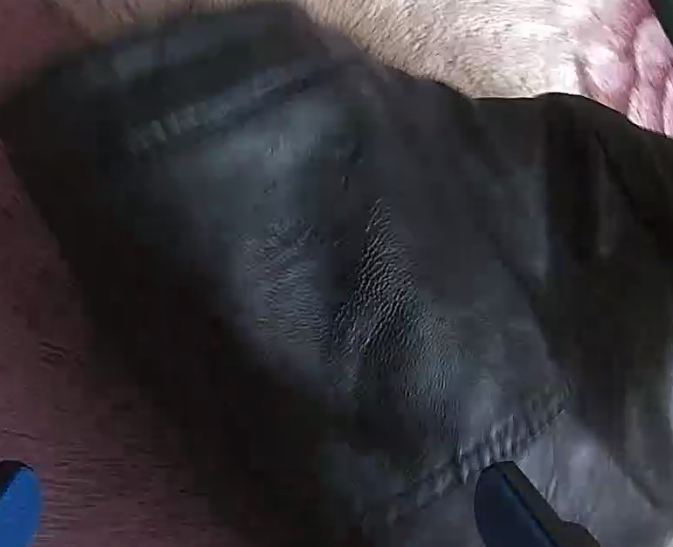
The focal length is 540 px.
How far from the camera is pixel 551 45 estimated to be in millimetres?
267

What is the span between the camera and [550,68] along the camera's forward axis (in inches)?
10.40

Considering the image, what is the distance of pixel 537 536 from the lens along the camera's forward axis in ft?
0.272

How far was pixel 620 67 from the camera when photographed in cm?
29.8

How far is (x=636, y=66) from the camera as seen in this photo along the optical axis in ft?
1.012
